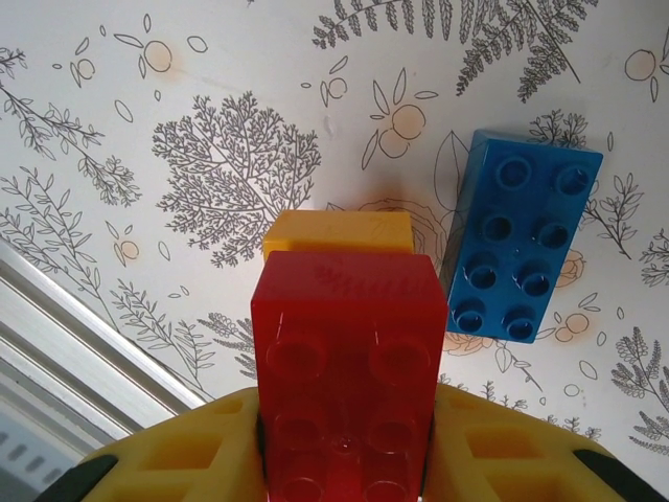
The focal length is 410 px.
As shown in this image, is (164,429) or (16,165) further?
(16,165)

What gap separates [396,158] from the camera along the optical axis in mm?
133

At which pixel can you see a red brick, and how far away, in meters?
(345, 335), 0.070 meters

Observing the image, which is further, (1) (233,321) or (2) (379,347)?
(1) (233,321)

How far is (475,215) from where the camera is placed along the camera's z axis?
0.389 feet

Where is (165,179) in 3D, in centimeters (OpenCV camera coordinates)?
(-6.1, -2.5, 14.5)

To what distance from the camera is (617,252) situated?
0.138 m

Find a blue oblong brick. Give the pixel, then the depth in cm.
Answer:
(523, 245), 12.0 cm

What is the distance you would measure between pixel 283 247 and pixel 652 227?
4.86 inches

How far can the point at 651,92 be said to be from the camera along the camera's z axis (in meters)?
0.118

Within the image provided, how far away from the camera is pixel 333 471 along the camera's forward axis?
3.13 inches

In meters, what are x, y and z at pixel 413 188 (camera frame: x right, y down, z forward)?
(0.025, -0.021, 0.137)

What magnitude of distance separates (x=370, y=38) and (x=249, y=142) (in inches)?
1.98

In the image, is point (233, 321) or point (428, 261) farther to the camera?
point (233, 321)

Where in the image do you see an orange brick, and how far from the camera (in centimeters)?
[337, 232], 9.7 centimeters

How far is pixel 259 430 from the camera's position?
2.99 inches

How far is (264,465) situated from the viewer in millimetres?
79

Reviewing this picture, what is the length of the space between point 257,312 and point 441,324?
0.031 metres

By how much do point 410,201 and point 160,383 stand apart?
0.139 m

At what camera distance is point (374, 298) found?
0.069 metres
